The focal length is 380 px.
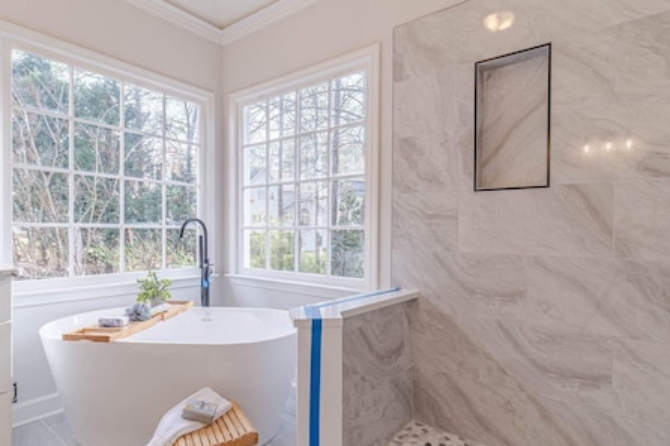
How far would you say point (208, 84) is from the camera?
3126 mm

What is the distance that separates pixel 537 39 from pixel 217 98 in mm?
2387

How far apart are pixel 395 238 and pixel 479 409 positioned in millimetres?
961

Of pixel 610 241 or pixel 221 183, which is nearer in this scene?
pixel 610 241

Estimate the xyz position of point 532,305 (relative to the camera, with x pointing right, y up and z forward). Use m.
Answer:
(0.89, -0.38, 1.72)

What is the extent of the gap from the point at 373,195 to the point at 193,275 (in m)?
1.68

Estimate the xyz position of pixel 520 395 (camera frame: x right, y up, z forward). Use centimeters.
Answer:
(84, -79, 172)

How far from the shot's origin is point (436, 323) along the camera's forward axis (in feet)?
6.51

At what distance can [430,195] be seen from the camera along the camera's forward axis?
6.78 ft

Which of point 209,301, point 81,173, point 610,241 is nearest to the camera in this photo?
point 610,241

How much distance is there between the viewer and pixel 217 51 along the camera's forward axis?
3.20 meters

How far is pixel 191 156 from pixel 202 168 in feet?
0.41

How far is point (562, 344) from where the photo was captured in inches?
64.6

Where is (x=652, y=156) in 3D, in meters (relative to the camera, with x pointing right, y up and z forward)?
(1.21, 0.25, 1.49)

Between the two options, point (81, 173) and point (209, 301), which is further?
point (209, 301)

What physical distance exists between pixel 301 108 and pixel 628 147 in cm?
198

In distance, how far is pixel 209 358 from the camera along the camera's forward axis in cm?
181

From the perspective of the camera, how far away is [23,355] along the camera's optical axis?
6.92 ft

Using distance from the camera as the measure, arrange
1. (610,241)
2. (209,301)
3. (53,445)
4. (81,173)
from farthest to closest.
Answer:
(209,301) → (81,173) → (53,445) → (610,241)

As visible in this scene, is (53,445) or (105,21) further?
(105,21)

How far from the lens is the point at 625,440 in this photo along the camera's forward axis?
1.48 meters

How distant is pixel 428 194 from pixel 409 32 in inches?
36.4

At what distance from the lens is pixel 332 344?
1.45 metres
